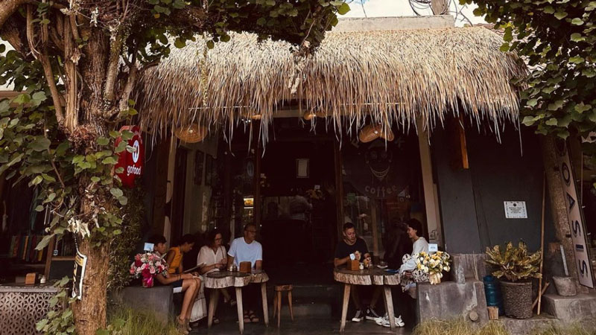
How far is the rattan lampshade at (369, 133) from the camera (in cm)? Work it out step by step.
Opposite edges: (358, 134), (381, 134)
Physical span ~ 34.0 cm
Apparent span = 381 - 358 = 23 px
Focal length ~ 320 px
Distance = focal length * physical span / apparent span = 320 * 34.0 / 23 = 473.0 cm
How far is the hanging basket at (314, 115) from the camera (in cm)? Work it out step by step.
Opposite edges: (302, 115), (326, 115)
Physical span ~ 30.9 cm
Apparent span = 326 - 302 = 24 px
Distance = focal length * physical span / apparent span = 320 * 30.9 / 24 = 412.0 cm
